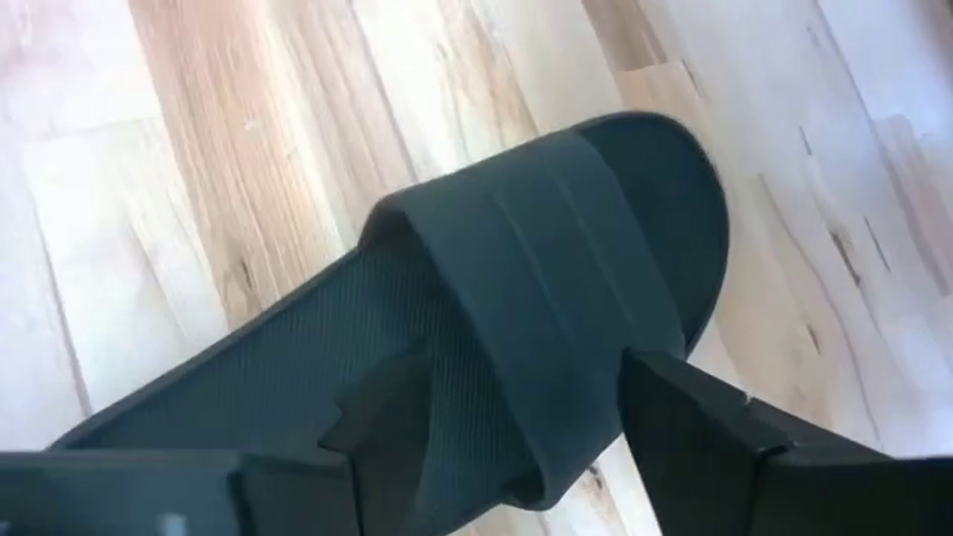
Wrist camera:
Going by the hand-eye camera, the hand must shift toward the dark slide up.
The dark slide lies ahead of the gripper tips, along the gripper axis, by 1 inch.
